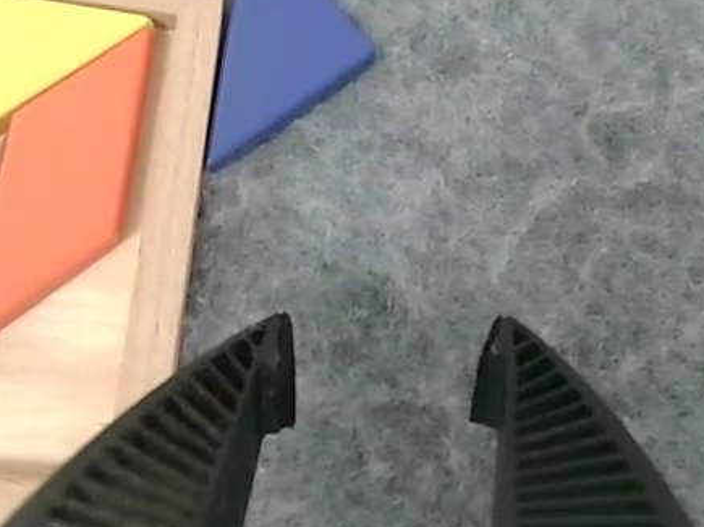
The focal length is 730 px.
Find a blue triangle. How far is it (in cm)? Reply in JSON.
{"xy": [279, 37], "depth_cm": 17.0}
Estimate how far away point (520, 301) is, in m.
0.170
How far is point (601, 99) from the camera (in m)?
0.184
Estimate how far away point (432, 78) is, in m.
0.181
